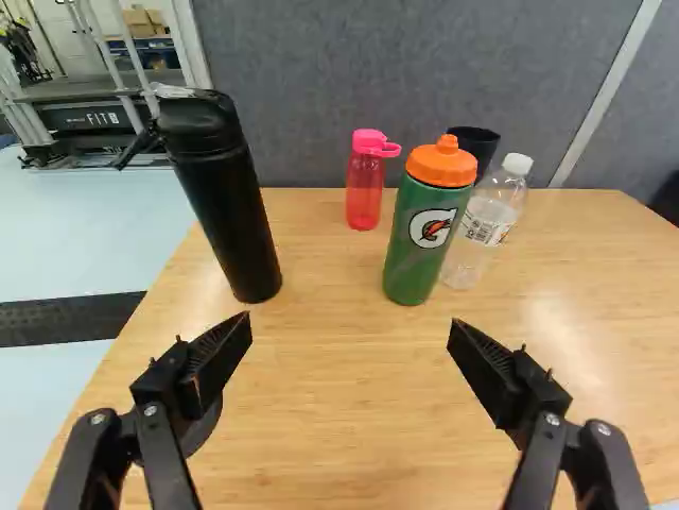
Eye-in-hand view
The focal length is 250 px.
**How far is the green bottle @ <417, 255> away from the point at <547, 180>? Give it in cm. Answer in JSON.**
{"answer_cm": 62.0}

**What's the camera's distance to the black bottle @ <225, 203>? Give it in cm. Answer in JSON.**
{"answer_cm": 24.1}

**How far away from the viewer does the table @ <350, 403> sit? Give it in cm. Answer in JSON.**
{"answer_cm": 26.0}

**Is the red bottle @ <364, 192> more remote from the camera than the point at <143, 464>? Answer in JSON.**
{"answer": true}

**Work out which of the point at <460, 438> and the point at <567, 372> is closer to the camera. Answer in JSON.**
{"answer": "point at <460, 438>"}

**Figure out whether the point at <547, 180> or the green bottle @ <417, 255> is nearer the camera. Answer in JSON.**
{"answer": "green bottle @ <417, 255>"}

